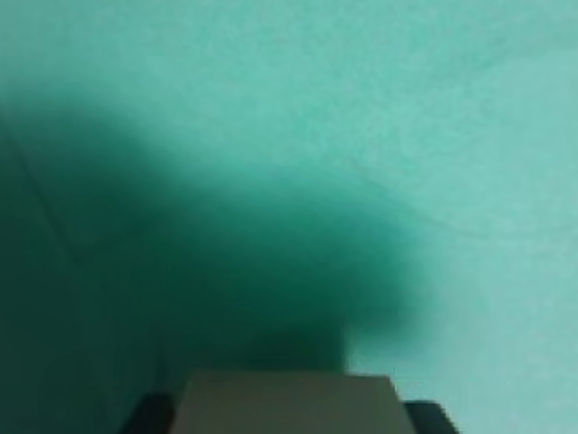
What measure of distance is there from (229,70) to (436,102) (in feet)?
0.109

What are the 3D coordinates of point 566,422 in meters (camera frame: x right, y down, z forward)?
(0.047, 0.035, 0.140)

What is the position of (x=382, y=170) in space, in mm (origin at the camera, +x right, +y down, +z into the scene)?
(15, -8, 133)

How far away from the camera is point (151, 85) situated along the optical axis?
130 mm

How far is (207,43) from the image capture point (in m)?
0.130

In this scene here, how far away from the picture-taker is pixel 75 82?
12.9 centimetres

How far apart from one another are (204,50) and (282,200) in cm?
2.7

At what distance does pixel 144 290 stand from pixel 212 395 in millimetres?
27

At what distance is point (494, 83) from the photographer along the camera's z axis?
0.438 feet

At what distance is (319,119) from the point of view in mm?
132

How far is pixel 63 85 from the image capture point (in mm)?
129

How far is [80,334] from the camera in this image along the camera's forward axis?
5.22 inches

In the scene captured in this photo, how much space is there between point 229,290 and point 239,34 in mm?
41

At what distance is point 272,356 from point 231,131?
0.037m

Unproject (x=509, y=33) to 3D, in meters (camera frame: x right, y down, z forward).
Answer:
(0.035, -0.029, 0.133)

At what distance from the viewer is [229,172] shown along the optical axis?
5.19 inches

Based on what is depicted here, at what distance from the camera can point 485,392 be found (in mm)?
138
